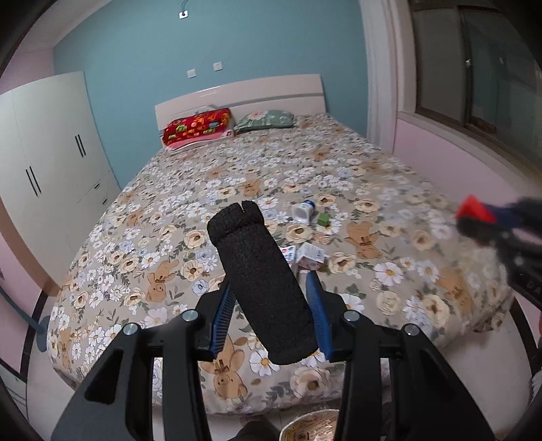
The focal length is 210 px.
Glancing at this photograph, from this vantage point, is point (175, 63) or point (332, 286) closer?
point (332, 286)

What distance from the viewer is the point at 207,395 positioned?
0.306m

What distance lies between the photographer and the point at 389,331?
6.9 centimetres

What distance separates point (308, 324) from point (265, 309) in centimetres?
2.2

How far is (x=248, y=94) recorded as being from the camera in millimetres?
1795

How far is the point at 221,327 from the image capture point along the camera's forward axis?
0.078 m

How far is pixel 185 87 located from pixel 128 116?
0.763m

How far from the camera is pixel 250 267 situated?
96 mm

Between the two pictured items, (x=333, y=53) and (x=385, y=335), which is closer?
(x=385, y=335)

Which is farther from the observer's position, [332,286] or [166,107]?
[166,107]

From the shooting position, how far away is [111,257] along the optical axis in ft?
2.120

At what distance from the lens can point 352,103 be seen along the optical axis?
193.3 cm

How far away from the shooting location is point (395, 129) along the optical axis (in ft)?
5.492

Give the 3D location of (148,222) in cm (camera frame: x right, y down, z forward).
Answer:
(-56.1, -1.5, 81.3)

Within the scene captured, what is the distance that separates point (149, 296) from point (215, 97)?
6.525 ft

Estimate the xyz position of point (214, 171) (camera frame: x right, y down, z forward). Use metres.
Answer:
(-0.335, -0.309, 1.127)

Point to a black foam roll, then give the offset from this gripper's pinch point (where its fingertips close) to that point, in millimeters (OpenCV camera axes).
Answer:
[261, 282], offset (-5, -9, -37)

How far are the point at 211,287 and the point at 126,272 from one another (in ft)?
1.162
